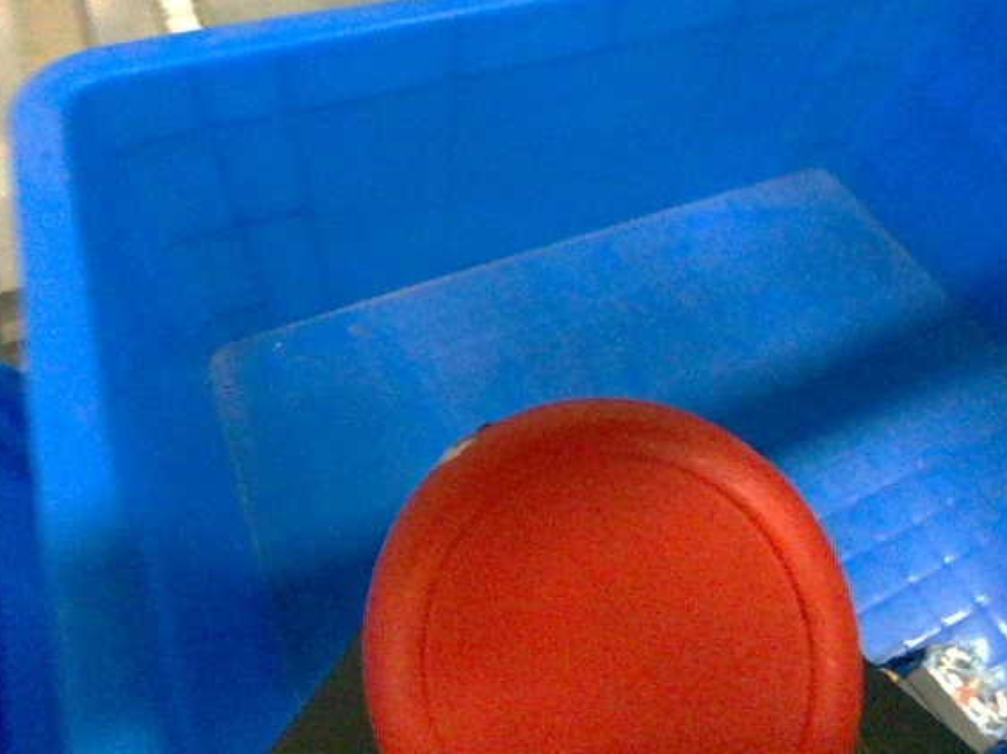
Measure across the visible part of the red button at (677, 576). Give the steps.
Physical size ≈ 4.3 cm
Edge pixels: (372, 576), (844, 576)
Size in the image = 844 - 372 = 472 px
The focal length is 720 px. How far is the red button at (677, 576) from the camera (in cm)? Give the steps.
Distance = focal length · physical size / size in the image = 720 · 4.3 / 472 = 6.6 cm
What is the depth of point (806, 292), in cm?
39.9
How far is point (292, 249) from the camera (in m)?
0.30
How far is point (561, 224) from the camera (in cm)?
37.8
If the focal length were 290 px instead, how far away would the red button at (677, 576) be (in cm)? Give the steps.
Distance = focal length · physical size / size in the image = 290 · 4.3 / 472 = 2.6 cm
